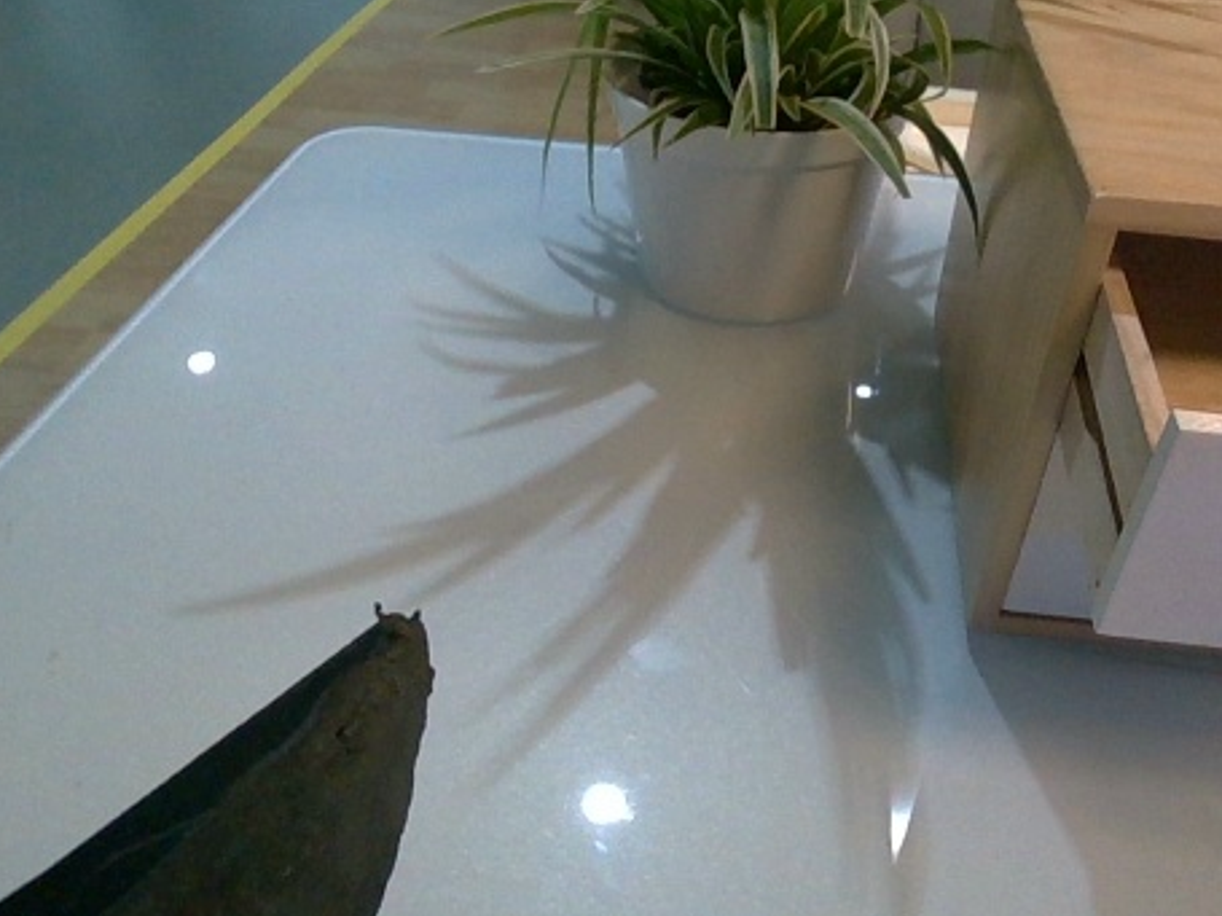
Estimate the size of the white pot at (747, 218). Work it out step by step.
Real span ~ 13.4 cm
Opposite edges: (637, 226), (866, 226)
Span in pixels = 866 - 637 = 229 px
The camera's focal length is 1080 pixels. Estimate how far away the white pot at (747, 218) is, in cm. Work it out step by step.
Distance = focal length * real span / span in pixels = 1080 * 13.4 / 229 = 63.2 cm
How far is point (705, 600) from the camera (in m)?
0.477
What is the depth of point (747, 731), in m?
0.422
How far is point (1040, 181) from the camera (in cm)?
40.7
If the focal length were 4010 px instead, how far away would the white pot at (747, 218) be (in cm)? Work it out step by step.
Distance = focal length * real span / span in pixels = 4010 * 13.4 / 229 = 234.6 cm
